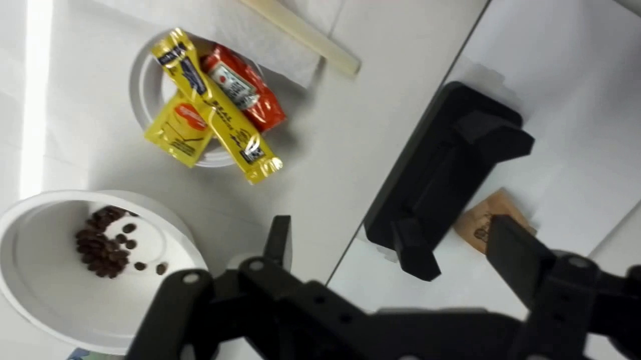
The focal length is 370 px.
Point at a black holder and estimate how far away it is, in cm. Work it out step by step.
Location: (435, 185)
Edges: (389, 248), (499, 101)
Size in pixels = sqrt((499 - 389)**2 + (248 - 101)**2) = 184 px
Physical size ~ 13.6 cm
Depth = focal length * physical size / size in pixels = 370 * 13.6 / 184 = 27.3 cm
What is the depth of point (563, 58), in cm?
24.9
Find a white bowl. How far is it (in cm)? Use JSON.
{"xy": [45, 280], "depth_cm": 28.7}
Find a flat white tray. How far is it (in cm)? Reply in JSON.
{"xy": [556, 165], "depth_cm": 28.5}
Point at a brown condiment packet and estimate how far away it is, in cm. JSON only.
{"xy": [478, 225], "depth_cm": 30.4}
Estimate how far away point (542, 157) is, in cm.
28.2
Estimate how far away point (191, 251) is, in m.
0.257
